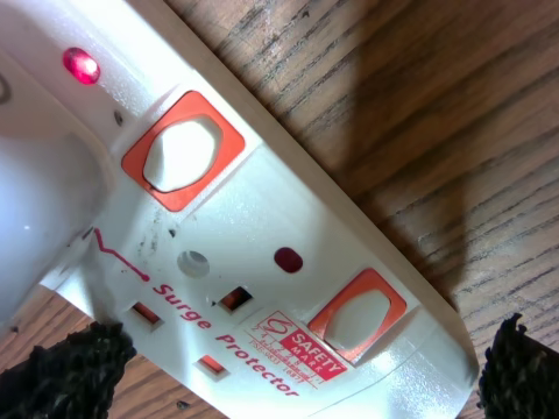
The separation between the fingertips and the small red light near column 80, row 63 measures 79 millimetres.
